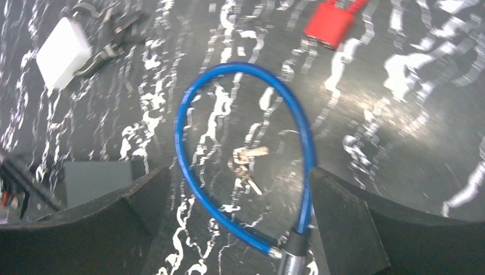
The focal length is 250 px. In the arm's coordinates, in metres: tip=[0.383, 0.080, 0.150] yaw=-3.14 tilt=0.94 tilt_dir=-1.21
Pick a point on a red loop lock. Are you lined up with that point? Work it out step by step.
Red loop lock: pixel (330, 21)
Going straight down, the gripper lands at: (288, 154)
Offset right in the picture: about 0.046 m
Offset up in the picture: about 0.126 m
Picture right, in the arm's axes = (cos(yaw), sin(yaw)) = (cos(-3.14), sin(-3.14)) = (-1.000, -0.002)
Picture up, in the arm's axes = (-sin(yaw), cos(yaw)) = (0.002, -1.000)
Move = offset right * picture right + offset up * picture up = 0.046 * (-1.000, -0.002) + 0.126 * (0.002, -1.000) = (-0.046, -0.126) m
Target = tip + move = (0.383, 0.080) + (-0.046, -0.126) = (0.337, -0.046) m
Distance to move = sqrt((-0.046)^2 + (-0.126)^2) = 0.134 m
Lined up (within 0.02 m)? 0.134 >= 0.02, so no
